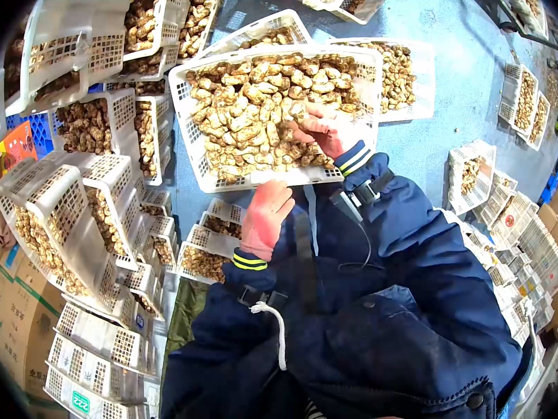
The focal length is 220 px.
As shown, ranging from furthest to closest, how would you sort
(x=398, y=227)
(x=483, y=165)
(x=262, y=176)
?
1. (x=483, y=165)
2. (x=262, y=176)
3. (x=398, y=227)

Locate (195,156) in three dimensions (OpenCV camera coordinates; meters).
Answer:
(-0.216, -0.137, 0.514)

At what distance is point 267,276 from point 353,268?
180 mm

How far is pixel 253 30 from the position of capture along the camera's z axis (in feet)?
1.397

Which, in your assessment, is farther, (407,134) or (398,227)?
(407,134)

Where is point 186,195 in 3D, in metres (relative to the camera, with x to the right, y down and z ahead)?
(-0.524, -0.078, 1.132)

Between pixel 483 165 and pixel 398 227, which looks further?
pixel 483 165

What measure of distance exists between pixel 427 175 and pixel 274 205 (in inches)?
46.16

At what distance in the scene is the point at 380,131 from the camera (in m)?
0.934

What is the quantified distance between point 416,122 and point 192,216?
1.364 metres

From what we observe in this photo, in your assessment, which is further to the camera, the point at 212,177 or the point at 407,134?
the point at 407,134

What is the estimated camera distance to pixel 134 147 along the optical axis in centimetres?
58.5

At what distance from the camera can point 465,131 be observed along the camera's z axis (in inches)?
33.37

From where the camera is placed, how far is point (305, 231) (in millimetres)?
491

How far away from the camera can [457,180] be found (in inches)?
39.36

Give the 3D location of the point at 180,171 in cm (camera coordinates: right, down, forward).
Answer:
(-52.4, -19.9, 104.9)

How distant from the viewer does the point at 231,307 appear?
318 millimetres

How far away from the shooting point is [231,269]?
1.130 feet

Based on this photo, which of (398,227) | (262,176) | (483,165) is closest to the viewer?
(398,227)

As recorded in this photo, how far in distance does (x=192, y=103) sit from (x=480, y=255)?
153.2 centimetres

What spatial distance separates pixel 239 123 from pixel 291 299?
0.377m

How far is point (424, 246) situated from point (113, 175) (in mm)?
652

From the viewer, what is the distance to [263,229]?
38.1 centimetres
